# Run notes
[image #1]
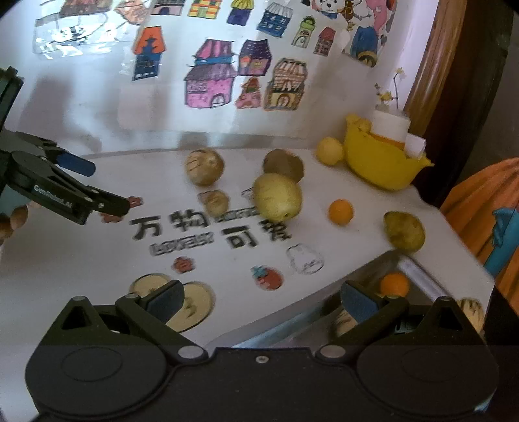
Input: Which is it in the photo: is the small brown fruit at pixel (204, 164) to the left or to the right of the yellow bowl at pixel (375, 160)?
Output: left
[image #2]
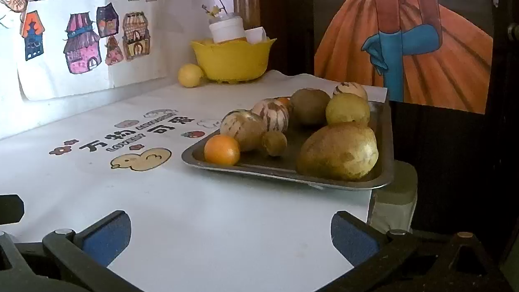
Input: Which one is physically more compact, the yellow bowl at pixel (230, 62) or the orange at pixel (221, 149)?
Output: the orange
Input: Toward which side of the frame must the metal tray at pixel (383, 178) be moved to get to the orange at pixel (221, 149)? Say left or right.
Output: left
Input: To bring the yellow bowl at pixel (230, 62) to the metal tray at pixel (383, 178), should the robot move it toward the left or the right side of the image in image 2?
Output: right
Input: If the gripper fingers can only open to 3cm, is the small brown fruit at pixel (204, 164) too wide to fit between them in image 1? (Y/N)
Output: Y
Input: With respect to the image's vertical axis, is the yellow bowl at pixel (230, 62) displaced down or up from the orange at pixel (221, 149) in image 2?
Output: up
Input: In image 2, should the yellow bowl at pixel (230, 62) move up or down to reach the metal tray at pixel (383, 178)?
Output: down
